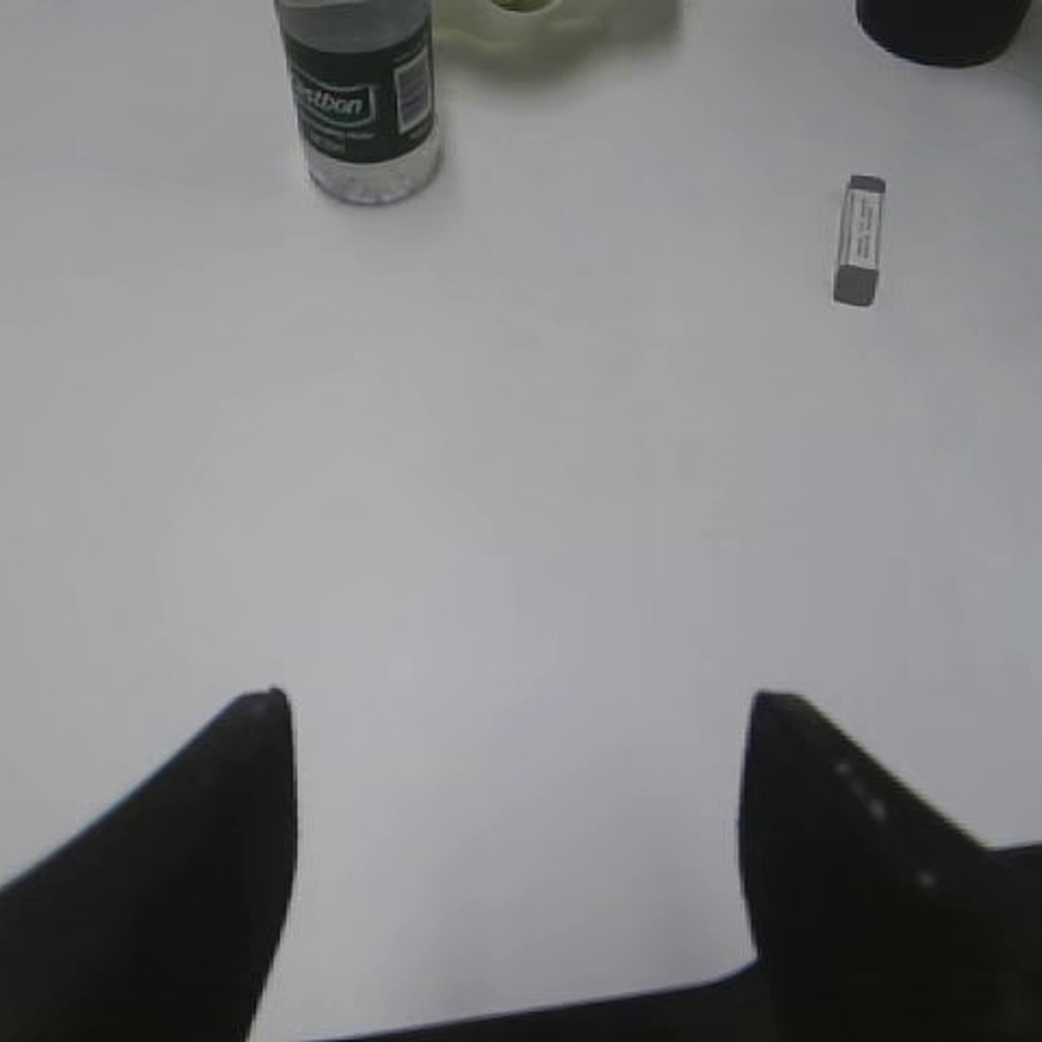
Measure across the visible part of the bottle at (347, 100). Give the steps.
Physical size ≈ 5.3 cm
Opposite edges: (298, 104), (432, 95)
Size in pixels = √((432 − 298)² + (104 − 95)²) = 134 px
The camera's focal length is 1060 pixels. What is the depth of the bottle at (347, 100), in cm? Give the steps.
Distance from the camera = focal length × physical size / size in pixels = 1060 × 5.3 / 134 = 41.9 cm
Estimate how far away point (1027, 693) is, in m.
0.348
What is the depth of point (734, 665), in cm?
35.3
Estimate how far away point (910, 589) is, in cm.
36.8
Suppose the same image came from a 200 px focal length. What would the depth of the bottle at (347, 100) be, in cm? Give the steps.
Distance from the camera = focal length × physical size / size in pixels = 200 × 5.3 / 134 = 7.9 cm
